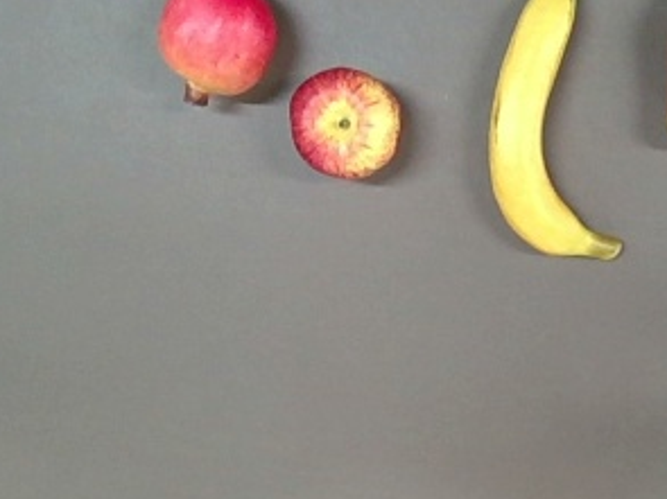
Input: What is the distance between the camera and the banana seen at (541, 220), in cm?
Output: 59.9cm.
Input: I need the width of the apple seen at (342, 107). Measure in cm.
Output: 6.9cm.
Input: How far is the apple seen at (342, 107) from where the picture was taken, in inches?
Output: 22.2in.
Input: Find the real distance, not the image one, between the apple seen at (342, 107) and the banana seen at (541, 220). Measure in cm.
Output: 15.2cm.
